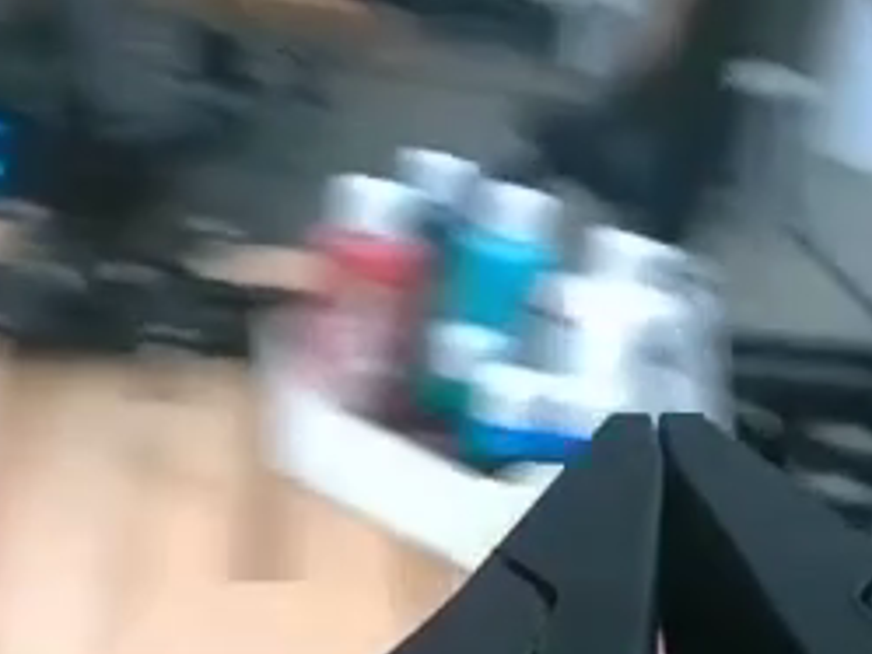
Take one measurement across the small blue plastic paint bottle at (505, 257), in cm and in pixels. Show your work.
Real size ≈ 5.2 cm
Endpoints: (457, 246), (552, 268)
Size in the image = √((552 − 457)² + (268 − 246)²) = 98 px
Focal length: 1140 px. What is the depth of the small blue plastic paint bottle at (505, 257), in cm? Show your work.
Depth = focal length × real size ÷ size in the image = 1140 × 5.2 ÷ 98 = 60.5 cm
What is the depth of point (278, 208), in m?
2.891
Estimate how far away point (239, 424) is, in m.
0.654
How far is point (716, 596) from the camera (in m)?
0.082
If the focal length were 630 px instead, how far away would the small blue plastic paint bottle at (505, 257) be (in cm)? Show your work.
Depth = focal length × real size ÷ size in the image = 630 × 5.2 ÷ 98 = 33.4 cm
